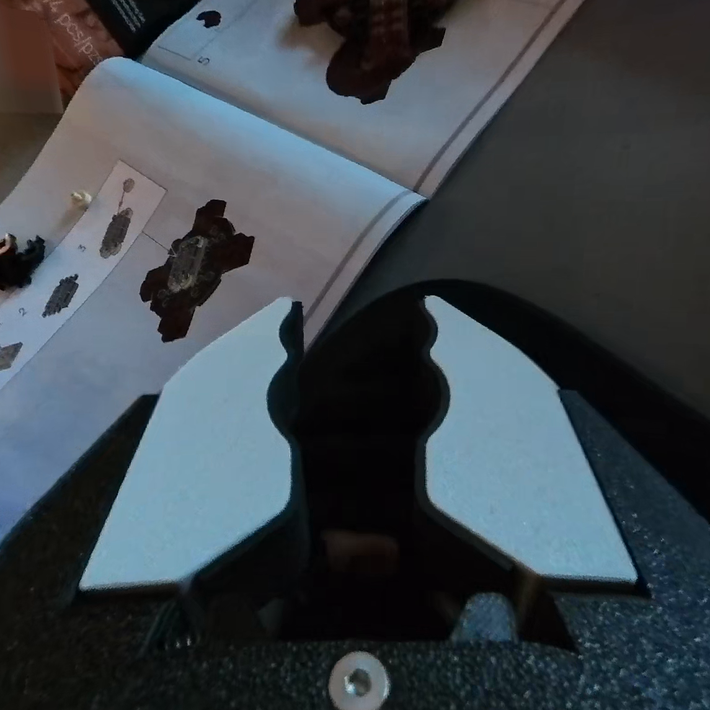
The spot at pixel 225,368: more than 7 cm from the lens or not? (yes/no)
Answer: yes
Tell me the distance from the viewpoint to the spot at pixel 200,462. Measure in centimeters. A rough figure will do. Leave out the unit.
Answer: 8
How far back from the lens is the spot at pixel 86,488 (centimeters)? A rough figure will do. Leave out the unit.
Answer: 8
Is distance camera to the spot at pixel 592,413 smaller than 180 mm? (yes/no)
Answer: yes
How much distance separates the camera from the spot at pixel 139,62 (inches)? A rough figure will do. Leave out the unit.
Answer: 10
